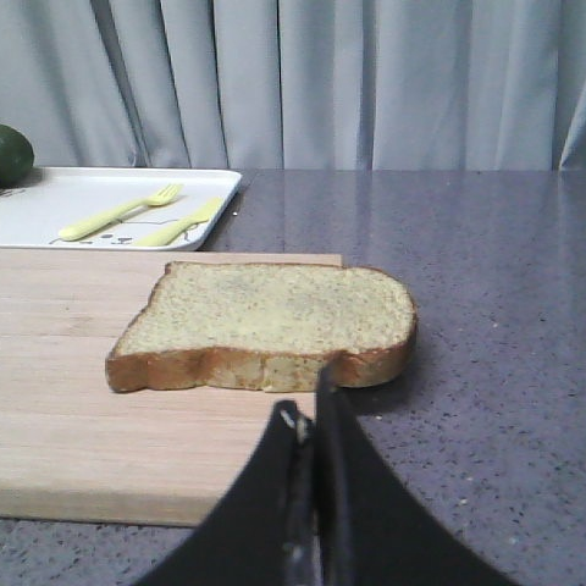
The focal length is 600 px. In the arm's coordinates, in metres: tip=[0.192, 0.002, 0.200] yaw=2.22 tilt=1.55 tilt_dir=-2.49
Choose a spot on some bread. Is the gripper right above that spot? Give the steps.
Bread: at (235, 326)
Where the gripper would land: below the picture
Gap right in the picture ≈ -0.038 m
Gap up in the picture ≈ 0.166 m
Picture right, in the arm's axes = (cos(yaw), sin(yaw)) = (cos(2.22), sin(2.22)) = (-0.605, 0.797)
Picture up, in the arm's axes = (-sin(yaw), cos(yaw)) = (-0.797, -0.605)
Move = gap right × picture right + gap up × picture up = -0.038 × (-0.605, 0.797) + 0.166 × (-0.797, -0.605) = (-0.109, -0.131) m
Goal = tip + move = (0.192, 0.002) + (-0.109, -0.131) = (0.083, -0.129) m
Length of the move = √((-0.109)² + (-0.131)²) = 0.170 m
Lined up (within 0.02 m)? 0.170 ≥ 0.02, so no
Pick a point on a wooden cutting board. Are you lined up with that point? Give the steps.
Wooden cutting board: at (23, 434)
Where the gripper would land: below the picture
Gap right in the picture ≈ -0.120 m
Gap up in the picture ≈ 0.107 m
Picture right, in the arm's axes = (cos(yaw), sin(yaw)) = (cos(2.22), sin(2.22)) = (-0.605, 0.797)
Picture up, in the arm's axes = (-sin(yaw), cos(yaw)) = (-0.797, -0.605)
Move = gap right × picture right + gap up × picture up = -0.120 × (-0.605, 0.797) + 0.107 × (-0.797, -0.605) = (-0.013, -0.160) m
Goal = tip + move = (0.192, 0.002) + (-0.013, -0.160) = (0.179, -0.158) m
Length of the move = √((-0.013)² + (-0.160)²) = 0.161 m
Lined up (within 0.02 m)? 0.161 ≥ 0.02, so no
